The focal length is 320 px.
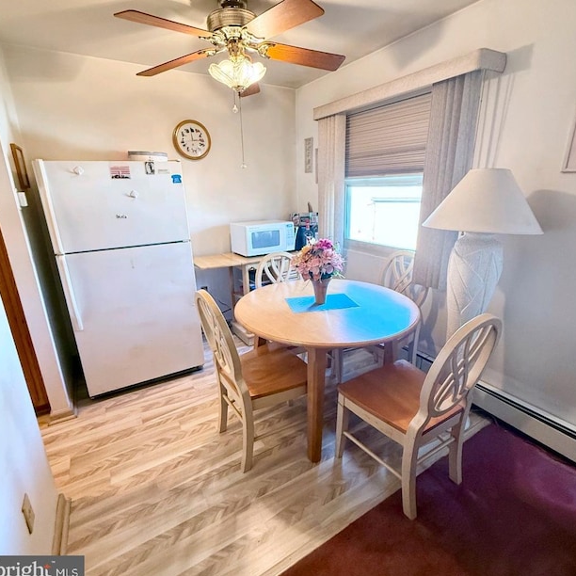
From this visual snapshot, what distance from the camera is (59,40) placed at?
2.15 metres

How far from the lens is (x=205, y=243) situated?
10.6 feet

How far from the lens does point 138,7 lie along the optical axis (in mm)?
1755

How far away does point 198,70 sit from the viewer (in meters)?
2.75

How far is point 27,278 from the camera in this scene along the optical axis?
6.31ft

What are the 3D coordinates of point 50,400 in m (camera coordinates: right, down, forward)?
(-1.58, 0.75, 2.15)

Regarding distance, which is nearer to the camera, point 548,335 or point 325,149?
point 548,335

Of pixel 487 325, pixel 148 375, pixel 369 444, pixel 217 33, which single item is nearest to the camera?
pixel 487 325

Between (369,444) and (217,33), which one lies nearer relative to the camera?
(217,33)

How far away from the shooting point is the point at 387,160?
2530mm

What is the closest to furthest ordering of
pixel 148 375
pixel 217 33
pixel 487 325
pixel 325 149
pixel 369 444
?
pixel 487 325 → pixel 217 33 → pixel 369 444 → pixel 148 375 → pixel 325 149

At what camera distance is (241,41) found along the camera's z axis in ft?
5.28

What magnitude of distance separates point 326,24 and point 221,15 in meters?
0.77

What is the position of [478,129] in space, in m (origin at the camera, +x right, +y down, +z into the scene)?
(1.14, -0.95, 1.93)

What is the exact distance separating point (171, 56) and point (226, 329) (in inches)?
88.9

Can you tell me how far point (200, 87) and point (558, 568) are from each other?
12.4 feet

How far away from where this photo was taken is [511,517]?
57.8 inches

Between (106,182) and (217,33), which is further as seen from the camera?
(106,182)

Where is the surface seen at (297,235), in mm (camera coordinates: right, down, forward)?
(102, -537, 3321)

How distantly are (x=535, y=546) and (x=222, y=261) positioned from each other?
8.67 ft

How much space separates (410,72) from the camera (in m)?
2.25

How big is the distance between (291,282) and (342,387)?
0.93 m

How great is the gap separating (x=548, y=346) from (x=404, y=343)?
78 centimetres
